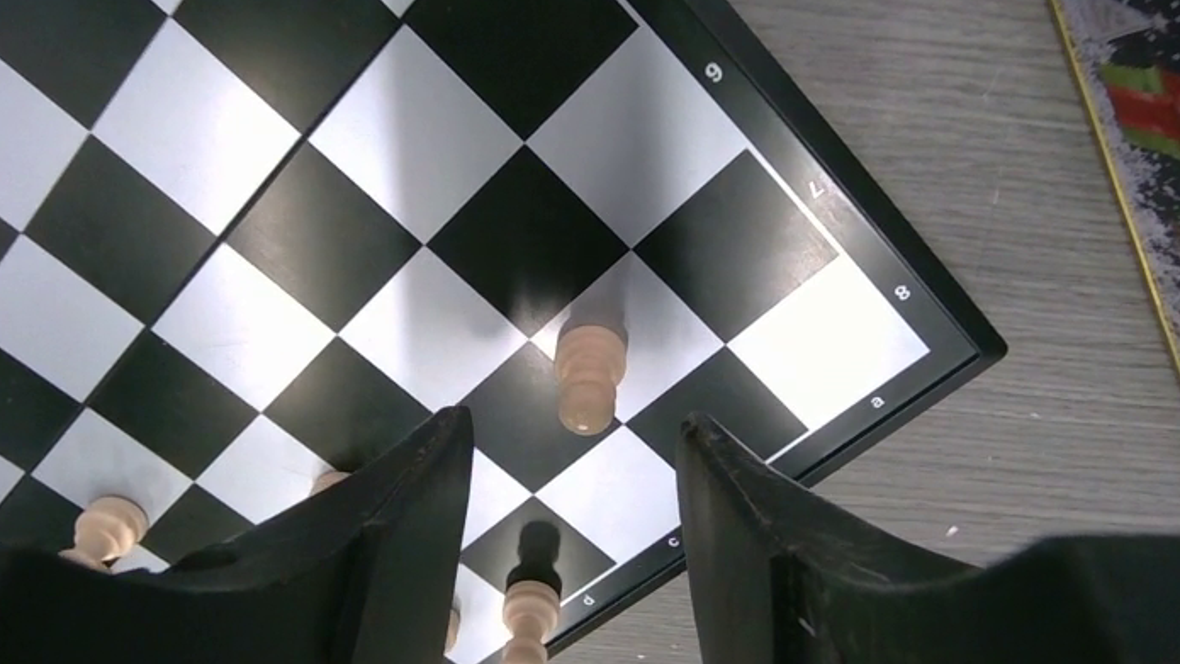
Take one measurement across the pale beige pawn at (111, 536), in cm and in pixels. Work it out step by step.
Physical size ≈ 1.5 cm
Endpoints: (76, 519), (133, 547)
Apparent size = √((133 − 76)² + (547 − 519)²) = 64 px
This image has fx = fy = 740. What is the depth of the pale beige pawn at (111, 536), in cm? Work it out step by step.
Distance from the camera = focal length × physical size ÷ apparent size = 740 × 1.5 ÷ 64 = 17.3 cm
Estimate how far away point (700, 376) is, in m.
0.170
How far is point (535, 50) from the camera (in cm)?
14.0
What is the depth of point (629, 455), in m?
0.181
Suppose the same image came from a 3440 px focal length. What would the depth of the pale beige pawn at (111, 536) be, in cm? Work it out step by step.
Distance from the camera = focal length × physical size ÷ apparent size = 3440 × 1.5 ÷ 64 = 80.6 cm
